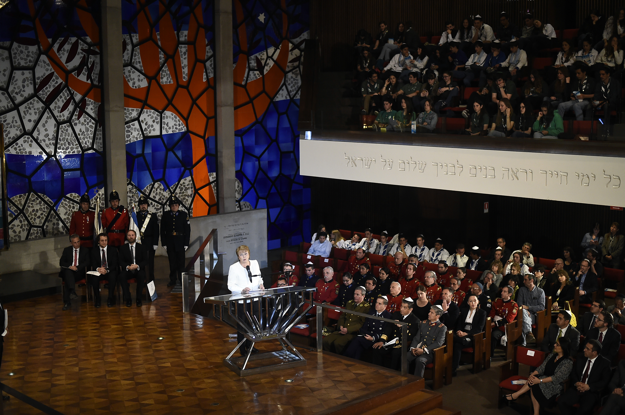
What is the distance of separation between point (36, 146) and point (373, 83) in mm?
6375

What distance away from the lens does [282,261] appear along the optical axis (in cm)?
1267

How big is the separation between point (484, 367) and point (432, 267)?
8.40ft

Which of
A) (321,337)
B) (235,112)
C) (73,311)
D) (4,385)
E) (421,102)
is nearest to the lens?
(4,385)

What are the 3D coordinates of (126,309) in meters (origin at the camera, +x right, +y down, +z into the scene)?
(-2.72, 1.50, 9.69)

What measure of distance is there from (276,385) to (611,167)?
584 cm

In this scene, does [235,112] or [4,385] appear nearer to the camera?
[4,385]

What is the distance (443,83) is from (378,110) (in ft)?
4.43

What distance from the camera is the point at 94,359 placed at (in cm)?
767

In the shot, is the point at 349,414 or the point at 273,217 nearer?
the point at 349,414

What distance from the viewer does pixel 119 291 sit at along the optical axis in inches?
400

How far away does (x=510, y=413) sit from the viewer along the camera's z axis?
24.2ft

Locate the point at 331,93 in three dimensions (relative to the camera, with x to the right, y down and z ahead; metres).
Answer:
(0.40, -2.37, 13.80)

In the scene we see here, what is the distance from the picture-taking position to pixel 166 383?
22.8ft

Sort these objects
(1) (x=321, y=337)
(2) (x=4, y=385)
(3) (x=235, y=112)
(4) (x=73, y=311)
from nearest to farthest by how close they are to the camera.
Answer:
(2) (x=4, y=385), (1) (x=321, y=337), (4) (x=73, y=311), (3) (x=235, y=112)

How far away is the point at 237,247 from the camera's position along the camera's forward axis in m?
11.7

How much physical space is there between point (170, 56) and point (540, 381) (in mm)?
9931

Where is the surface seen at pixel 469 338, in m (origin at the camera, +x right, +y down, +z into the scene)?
(1.98, 1.66, 8.42)

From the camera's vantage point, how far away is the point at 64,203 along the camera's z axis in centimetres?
1237

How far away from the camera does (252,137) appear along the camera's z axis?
50.1 ft

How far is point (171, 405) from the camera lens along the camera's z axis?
638cm

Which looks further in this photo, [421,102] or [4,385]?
[421,102]

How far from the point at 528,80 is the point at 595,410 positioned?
5.75 meters
